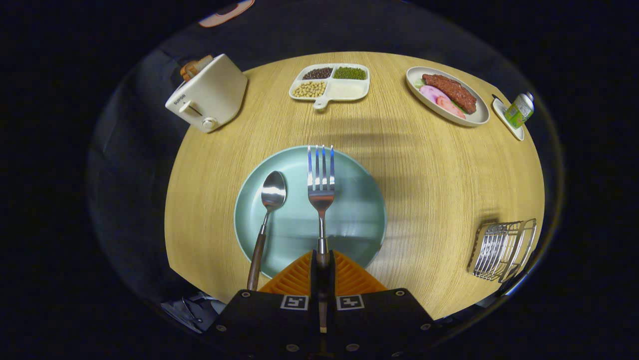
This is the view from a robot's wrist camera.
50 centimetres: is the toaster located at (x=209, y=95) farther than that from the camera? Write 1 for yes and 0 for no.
0
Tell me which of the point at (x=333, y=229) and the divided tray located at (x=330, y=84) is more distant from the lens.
The divided tray located at (x=330, y=84)
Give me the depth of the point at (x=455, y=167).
About 20.1 centimetres
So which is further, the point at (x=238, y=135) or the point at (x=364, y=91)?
The point at (x=238, y=135)
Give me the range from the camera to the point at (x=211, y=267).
About 23.8 centimetres
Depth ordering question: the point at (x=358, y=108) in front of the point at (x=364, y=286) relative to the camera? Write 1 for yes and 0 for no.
0
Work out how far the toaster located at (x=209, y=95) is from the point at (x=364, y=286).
About 40.2 centimetres
